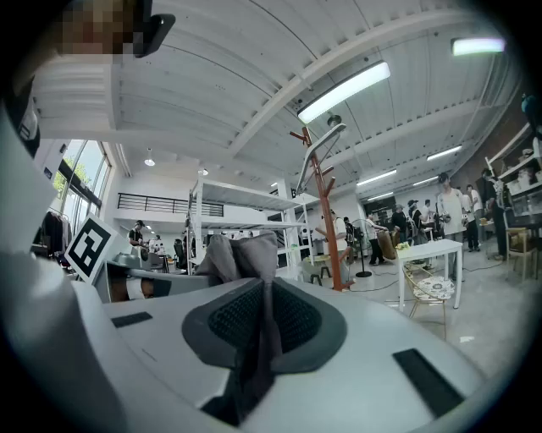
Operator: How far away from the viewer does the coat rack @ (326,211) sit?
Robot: 1.7 feet
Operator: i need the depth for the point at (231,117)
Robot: 5.5 feet
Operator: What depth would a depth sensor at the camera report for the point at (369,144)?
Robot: 6.9 feet
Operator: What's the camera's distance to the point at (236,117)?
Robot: 5.5 feet
